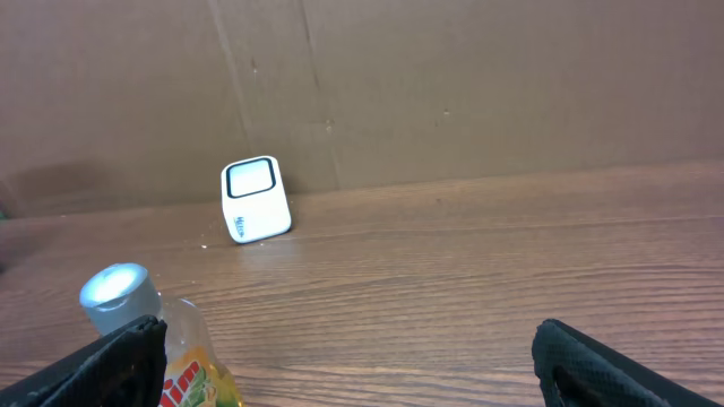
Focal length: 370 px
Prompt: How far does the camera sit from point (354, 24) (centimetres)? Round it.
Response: 54

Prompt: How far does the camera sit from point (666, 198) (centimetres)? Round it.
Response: 47

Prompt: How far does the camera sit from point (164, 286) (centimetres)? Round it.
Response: 47

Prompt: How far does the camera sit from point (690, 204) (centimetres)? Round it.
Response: 45

